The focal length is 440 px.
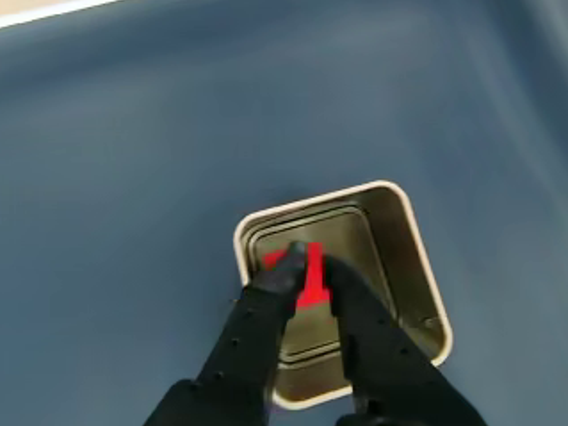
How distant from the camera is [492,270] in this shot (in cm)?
24.4

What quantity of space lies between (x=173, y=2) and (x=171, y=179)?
0.120 metres

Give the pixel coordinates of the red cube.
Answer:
(314, 280)

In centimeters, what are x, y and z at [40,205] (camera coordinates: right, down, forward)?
(-13.6, -0.5, 24.8)

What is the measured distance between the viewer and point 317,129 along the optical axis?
0.855 ft

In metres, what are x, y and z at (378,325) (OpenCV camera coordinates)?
(0.023, 0.026, 0.108)

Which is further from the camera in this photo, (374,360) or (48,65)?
(48,65)

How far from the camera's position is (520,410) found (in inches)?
8.99

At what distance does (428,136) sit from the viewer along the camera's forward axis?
26.0 cm

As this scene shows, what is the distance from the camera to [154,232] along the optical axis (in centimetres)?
24.6

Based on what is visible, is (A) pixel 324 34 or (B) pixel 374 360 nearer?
(B) pixel 374 360

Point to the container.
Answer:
[421, 300]

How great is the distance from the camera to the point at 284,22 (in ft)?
0.901

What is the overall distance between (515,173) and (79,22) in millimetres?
285

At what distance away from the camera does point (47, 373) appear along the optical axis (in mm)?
230

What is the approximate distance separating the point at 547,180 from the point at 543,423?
4.98 inches

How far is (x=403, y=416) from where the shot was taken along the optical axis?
8.8 cm

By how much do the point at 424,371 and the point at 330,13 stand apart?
0.244 meters
